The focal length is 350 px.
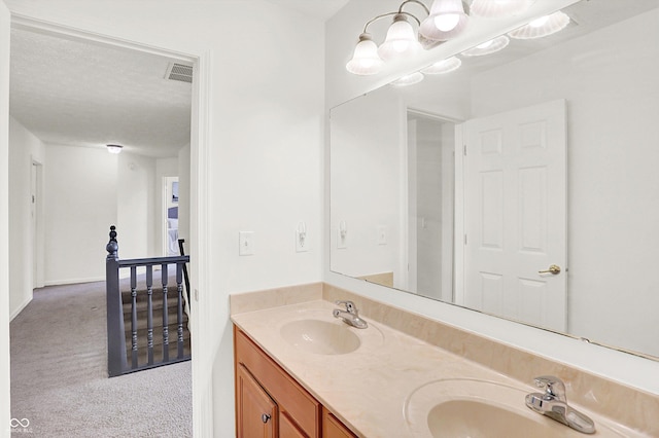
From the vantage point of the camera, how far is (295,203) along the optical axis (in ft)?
6.18

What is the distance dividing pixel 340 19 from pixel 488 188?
49.7 inches

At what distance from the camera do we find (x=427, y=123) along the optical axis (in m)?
1.38

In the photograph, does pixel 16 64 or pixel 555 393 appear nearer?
pixel 555 393

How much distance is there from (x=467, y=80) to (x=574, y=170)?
18.9 inches

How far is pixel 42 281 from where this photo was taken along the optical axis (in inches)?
227

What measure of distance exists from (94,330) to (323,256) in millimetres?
3360

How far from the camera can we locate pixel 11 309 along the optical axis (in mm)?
4148

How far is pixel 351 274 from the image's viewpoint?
5.80 feet

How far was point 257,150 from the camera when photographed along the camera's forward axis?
1.75 metres

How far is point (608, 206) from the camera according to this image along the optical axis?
2.83 feet

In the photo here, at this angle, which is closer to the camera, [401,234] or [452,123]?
[452,123]

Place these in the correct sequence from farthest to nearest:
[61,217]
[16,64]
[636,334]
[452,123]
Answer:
1. [61,217]
2. [16,64]
3. [452,123]
4. [636,334]

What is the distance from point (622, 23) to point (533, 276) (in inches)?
26.7

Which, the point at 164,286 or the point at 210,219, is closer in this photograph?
the point at 210,219

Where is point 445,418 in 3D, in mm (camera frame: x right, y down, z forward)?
(301, 521, 903)

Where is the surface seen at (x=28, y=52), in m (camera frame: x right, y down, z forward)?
(-2.16, -1.19, 2.49)

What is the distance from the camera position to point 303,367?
3.62ft

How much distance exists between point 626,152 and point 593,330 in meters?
0.45

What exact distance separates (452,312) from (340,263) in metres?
0.72

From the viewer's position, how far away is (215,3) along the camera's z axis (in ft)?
5.32

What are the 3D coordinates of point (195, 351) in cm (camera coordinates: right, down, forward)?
(-65, 64, 168)

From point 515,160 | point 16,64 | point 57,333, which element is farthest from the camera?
point 57,333
